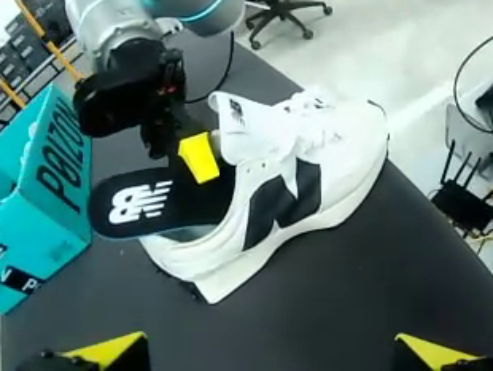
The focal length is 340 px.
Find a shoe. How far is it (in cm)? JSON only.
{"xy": [309, 155], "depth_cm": 31.5}
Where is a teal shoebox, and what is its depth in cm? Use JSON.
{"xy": [23, 222], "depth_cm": 39.1}
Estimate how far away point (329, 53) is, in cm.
183.9
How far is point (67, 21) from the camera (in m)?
1.977
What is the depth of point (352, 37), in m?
1.859
